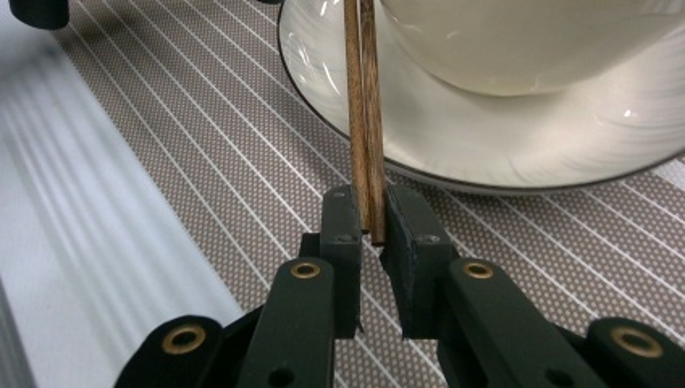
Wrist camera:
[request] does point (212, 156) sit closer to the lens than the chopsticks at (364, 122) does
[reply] Nope.
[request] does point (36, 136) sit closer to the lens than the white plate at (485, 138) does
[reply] Nope.
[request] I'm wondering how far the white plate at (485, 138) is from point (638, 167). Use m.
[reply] Around 0.051 m.
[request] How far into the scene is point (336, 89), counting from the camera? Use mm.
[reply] Around 158 mm.
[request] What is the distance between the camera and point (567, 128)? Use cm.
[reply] Around 14.0 cm.
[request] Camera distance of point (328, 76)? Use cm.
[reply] Around 16.1 cm.
